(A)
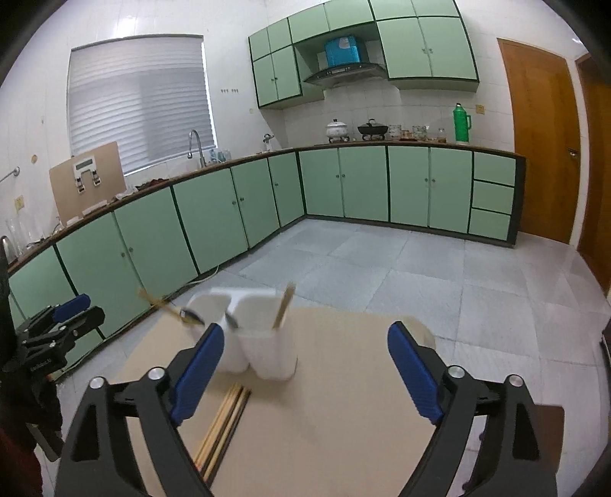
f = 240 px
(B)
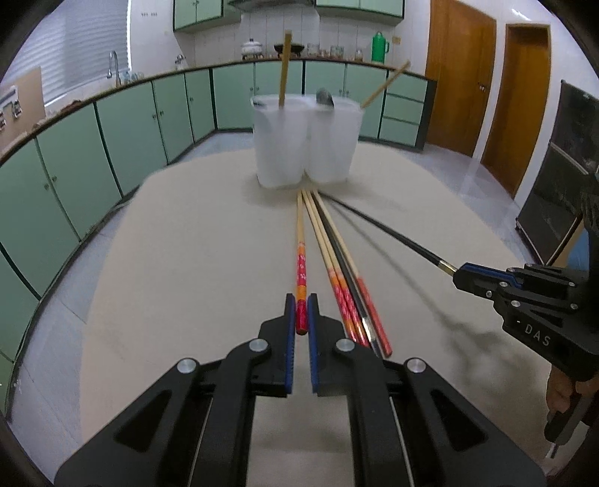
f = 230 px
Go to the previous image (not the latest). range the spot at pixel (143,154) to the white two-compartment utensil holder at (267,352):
6.7 feet
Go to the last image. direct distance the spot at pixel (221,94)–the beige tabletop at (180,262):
7.7 feet
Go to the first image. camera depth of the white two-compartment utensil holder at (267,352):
0.9 feet
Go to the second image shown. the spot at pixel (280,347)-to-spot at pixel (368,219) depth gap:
0.7 feet
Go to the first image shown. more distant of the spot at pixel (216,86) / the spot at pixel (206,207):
The spot at pixel (216,86)
